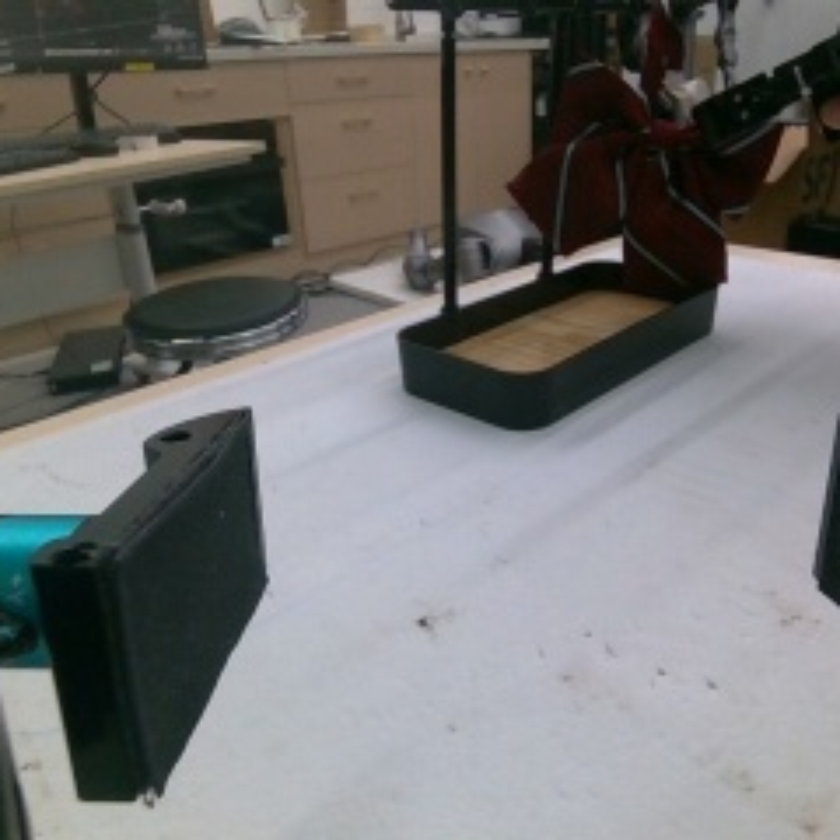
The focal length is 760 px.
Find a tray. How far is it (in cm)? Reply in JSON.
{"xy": [544, 344], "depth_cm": 44.3}
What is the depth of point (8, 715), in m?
0.216
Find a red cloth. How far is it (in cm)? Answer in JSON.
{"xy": [621, 180], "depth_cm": 44.9}
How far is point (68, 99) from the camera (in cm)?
218.7
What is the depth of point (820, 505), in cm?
29.6
